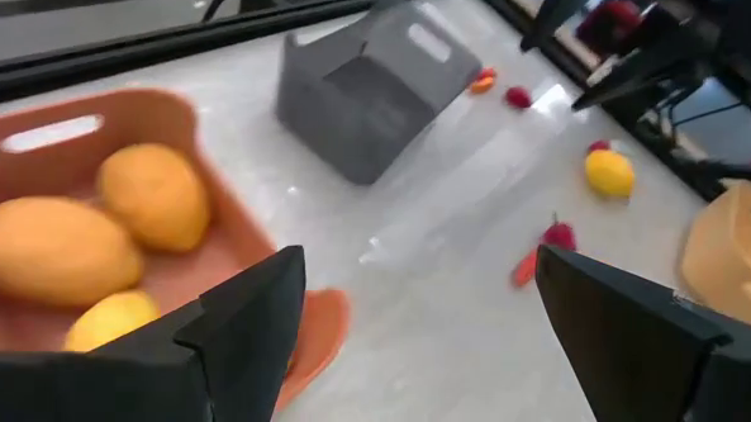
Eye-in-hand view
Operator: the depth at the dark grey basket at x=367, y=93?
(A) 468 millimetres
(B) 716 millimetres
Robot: A
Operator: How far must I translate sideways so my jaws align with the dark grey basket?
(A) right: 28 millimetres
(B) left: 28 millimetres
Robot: B
